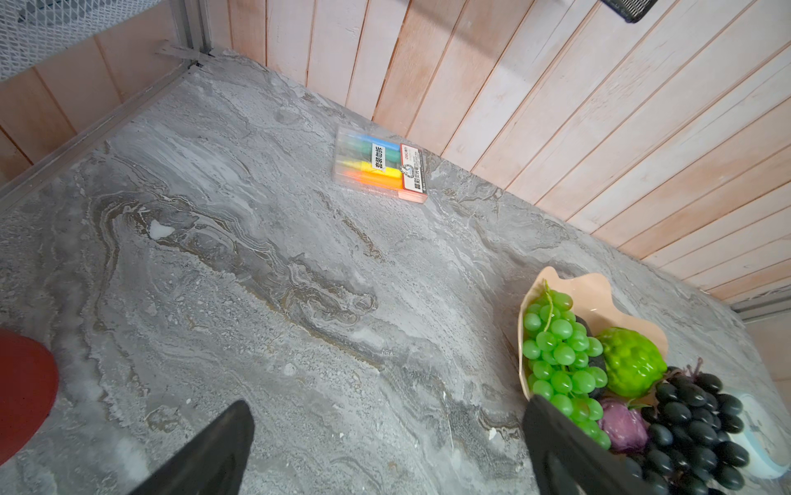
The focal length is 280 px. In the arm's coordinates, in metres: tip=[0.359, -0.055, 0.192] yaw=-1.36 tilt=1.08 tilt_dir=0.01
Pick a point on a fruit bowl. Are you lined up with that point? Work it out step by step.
Fruit bowl: at (589, 289)
Where the gripper would land if it went straight down: (317, 431)
Gap right in the image: about 0.313 m
Gap up in the image: about 0.144 m
Image right, in the arm's axes = (cos(yaw), sin(yaw)) = (cos(-1.36), sin(-1.36)) = (0.209, -0.978)
Image up, in the arm's axes = (-sin(yaw), cos(yaw)) = (0.978, 0.209)
Move = gap right * image right + gap up * image up = 0.313 * (0.209, -0.978) + 0.144 * (0.978, 0.209) = (0.206, -0.276) m
New position = tip + move = (0.359, -0.055) + (0.206, -0.276) = (0.565, -0.331) m
Distance to move = sqrt(0.206^2 + (-0.276)^2) = 0.344 m
Lined up (within 0.02 m)? 0.344 >= 0.02, so no
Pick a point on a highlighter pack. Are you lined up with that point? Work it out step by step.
Highlighter pack: at (377, 166)
Where the gripper would land if it went straight down: (317, 431)
Gap right in the image: about 0.040 m
Gap up in the image: about 0.296 m
Image right, in the arm's axes = (cos(yaw), sin(yaw)) = (cos(-1.36), sin(-1.36)) = (0.209, -0.978)
Image up, in the arm's axes = (-sin(yaw), cos(yaw)) = (0.978, 0.209)
Move = gap right * image right + gap up * image up = 0.040 * (0.209, -0.978) + 0.296 * (0.978, 0.209) = (0.298, 0.023) m
New position = tip + move = (0.359, -0.055) + (0.298, 0.023) = (0.657, -0.032) m
Distance to move = sqrt(0.298^2 + 0.023^2) = 0.299 m
Lined up (within 0.02 m)? 0.299 >= 0.02, so no
